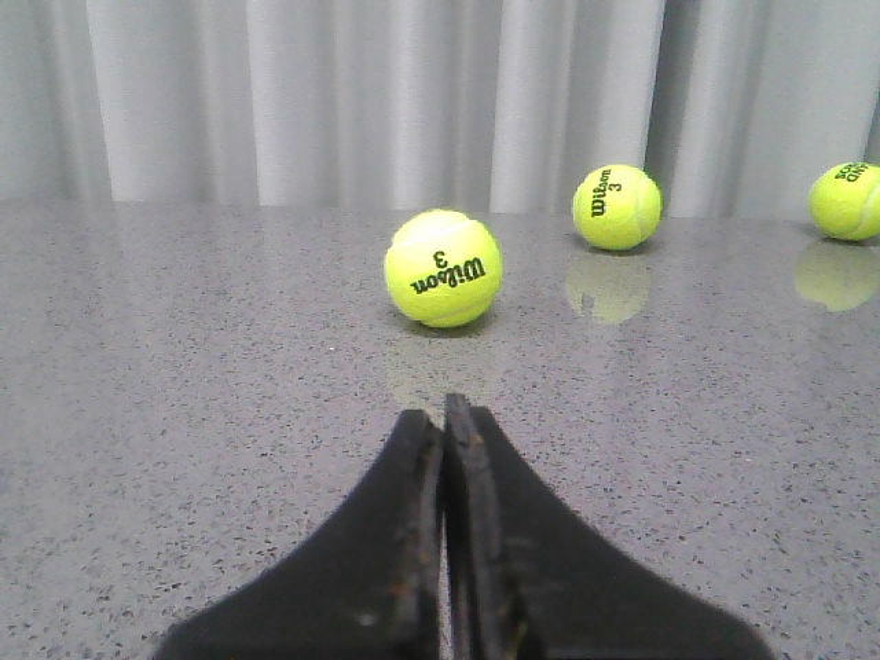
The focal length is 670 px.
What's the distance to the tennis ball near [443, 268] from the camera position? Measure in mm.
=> 363 mm.
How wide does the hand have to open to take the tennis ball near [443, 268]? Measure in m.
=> 0.067 m.
